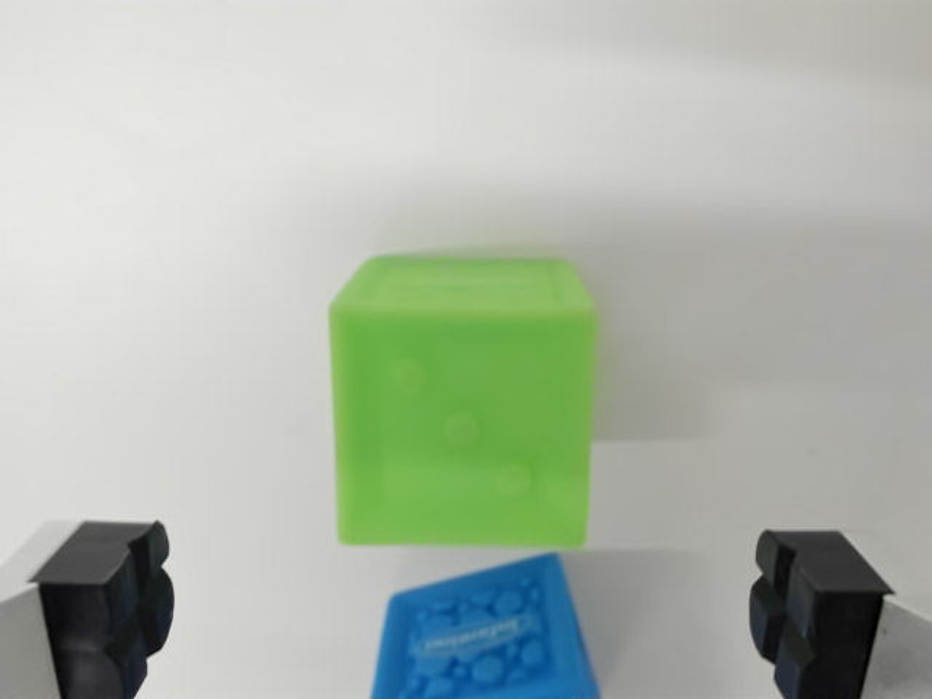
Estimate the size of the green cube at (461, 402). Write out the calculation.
Actual span ≈ 7.0 cm
Opposite edges: (459, 544), (464, 260)
Apparent span = √((464 − 459)² + (544 − 260)²) = 284 px
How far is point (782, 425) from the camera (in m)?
0.208
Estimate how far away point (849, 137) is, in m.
0.186
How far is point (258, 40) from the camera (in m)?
0.181
